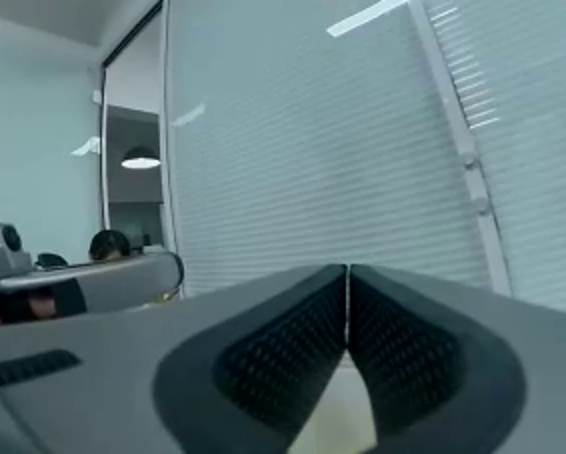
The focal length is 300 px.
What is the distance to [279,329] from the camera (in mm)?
81

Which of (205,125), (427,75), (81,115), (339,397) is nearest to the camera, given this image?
(427,75)

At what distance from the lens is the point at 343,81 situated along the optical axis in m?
0.63

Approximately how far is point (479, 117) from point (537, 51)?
0.17 meters

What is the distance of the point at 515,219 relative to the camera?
46.9 cm

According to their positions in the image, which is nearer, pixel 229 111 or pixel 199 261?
pixel 229 111

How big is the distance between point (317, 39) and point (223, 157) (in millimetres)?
452

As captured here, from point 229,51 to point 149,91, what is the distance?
118.3 centimetres

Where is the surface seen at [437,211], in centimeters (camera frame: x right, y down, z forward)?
(30.5, -1.8, 56.6)

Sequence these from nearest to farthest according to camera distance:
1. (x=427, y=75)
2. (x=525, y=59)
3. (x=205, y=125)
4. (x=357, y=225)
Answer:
(x=525, y=59), (x=427, y=75), (x=357, y=225), (x=205, y=125)

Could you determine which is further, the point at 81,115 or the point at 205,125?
the point at 81,115

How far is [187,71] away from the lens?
0.99m

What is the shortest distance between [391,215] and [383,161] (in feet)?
0.39

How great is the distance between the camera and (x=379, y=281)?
96mm

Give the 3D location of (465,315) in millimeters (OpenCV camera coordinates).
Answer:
(43, 24, 69)

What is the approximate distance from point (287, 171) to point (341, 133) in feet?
0.59

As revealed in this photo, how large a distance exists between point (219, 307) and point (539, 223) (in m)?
0.59

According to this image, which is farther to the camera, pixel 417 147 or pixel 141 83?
pixel 141 83

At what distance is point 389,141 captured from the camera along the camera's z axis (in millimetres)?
597

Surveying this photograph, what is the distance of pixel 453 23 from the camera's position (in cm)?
44.5

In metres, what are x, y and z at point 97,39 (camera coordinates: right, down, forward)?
(-1.282, -1.095, 1.614)

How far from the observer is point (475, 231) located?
52.6 cm

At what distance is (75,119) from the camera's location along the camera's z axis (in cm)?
148.8
